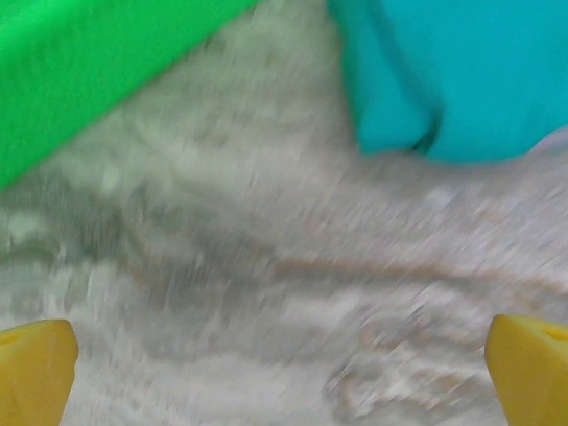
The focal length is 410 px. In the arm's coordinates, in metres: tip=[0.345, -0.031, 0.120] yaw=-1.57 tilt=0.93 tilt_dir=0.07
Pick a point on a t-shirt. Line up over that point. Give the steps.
T-shirt: pixel (476, 51)
Where the gripper would land: (298, 371)
Offset right in the picture ~ 0.085 m
Offset up in the picture ~ 0.127 m
Picture right, in the arm's axes = (cos(yaw), sin(yaw)) = (cos(-1.57), sin(-1.57)) = (0.001, -1.000)
Picture up, in the arm's axes = (-sin(yaw), cos(yaw)) = (1.000, 0.001)
Move = offset right * picture right + offset up * picture up = 0.085 * (0.001, -1.000) + 0.127 * (1.000, 0.001) = (0.127, -0.085) m
Goal = tip + move = (0.345, -0.031) + (0.127, -0.085) = (0.472, -0.116) m
Length of the move = sqrt(0.127**2 + (-0.085)**2) = 0.153 m
Lined up already (within 0.02 m)? 0.153 >= 0.02, so no
